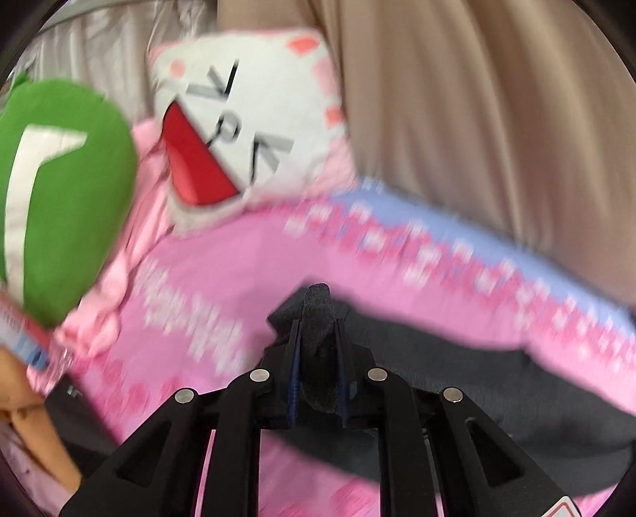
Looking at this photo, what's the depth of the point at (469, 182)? I'd say 39.7 cm.
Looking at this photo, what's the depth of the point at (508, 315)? I'd say 28.7 cm.
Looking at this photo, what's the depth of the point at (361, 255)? I'd say 35.2 cm.
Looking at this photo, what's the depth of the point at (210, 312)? I'd say 26.0 cm.
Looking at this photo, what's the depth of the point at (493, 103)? I'd say 25.1 cm.
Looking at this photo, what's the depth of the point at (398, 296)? I'd say 30.2 cm.
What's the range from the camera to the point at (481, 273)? 34.6 cm, roughly.
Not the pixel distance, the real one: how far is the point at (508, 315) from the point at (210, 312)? Around 41.4 cm, point to point.
